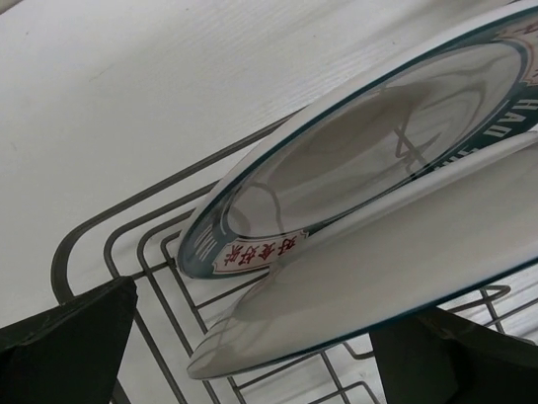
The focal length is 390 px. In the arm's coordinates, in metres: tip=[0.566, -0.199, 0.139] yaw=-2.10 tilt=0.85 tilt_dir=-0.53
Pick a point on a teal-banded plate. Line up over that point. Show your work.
Teal-banded plate: at (516, 41)
Spot straight below the gripper: (253, 259)
Error right in the picture ≈ 0.083 m
Error up in the picture ≈ 0.078 m
Picture right, in the arm's axes = (cos(yaw), sin(yaw)) = (cos(-2.10), sin(-2.10)) = (-0.505, -0.863)
Picture up, in the arm's axes = (-sin(yaw), cos(yaw)) = (0.863, -0.505)
Move = error right * picture right + error up * picture up = 0.083 * (-0.505, -0.863) + 0.078 * (0.863, -0.505) = (0.025, -0.111) m
Goal = tip + move = (0.566, -0.199) + (0.025, -0.111) = (0.591, -0.310) m
Distance to move = sqrt(0.025^2 + (-0.111)^2) = 0.114 m
Lined up before the move (within 0.02 m)? 0.114 >= 0.02, so no
